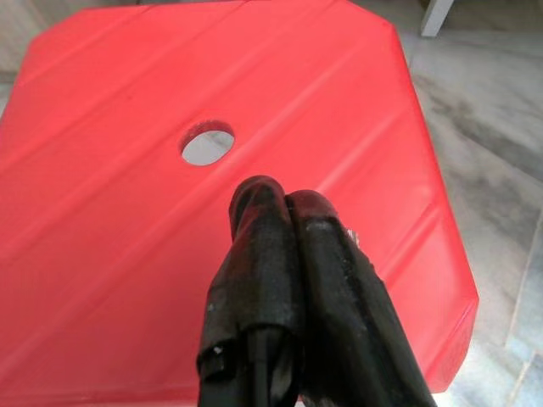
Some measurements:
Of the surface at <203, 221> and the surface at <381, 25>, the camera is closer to the surface at <203, 221>.
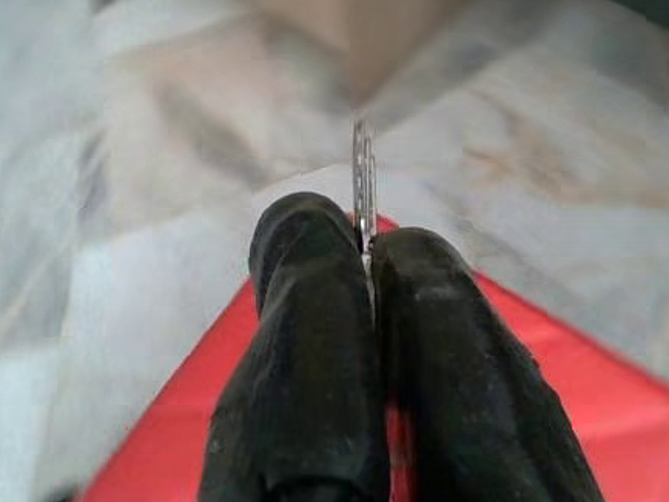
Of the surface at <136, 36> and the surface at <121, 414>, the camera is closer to the surface at <121, 414>.
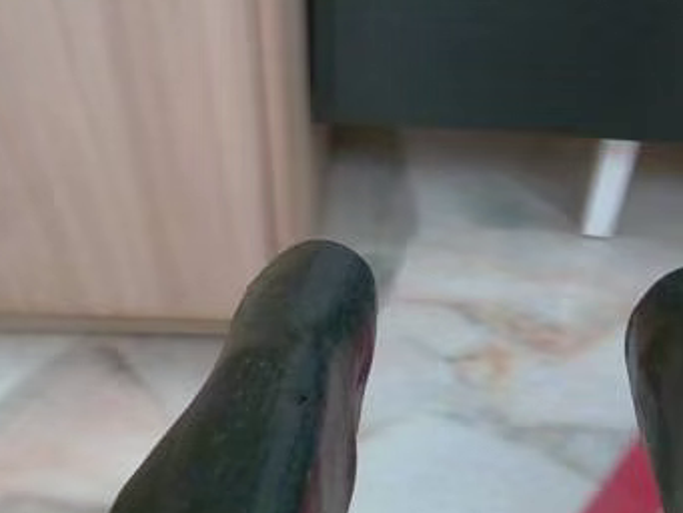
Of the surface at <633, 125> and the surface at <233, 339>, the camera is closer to the surface at <233, 339>.
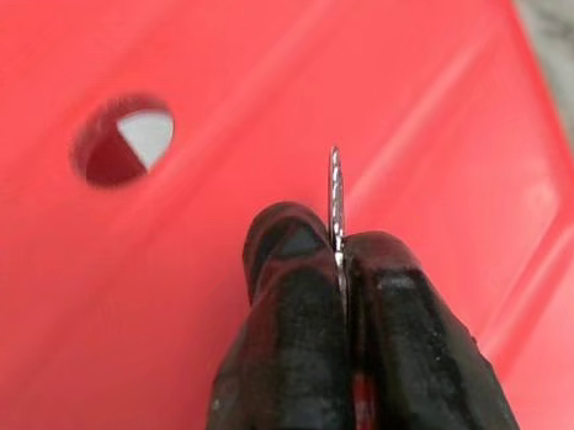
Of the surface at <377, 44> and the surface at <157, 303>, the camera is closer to the surface at <157, 303>.
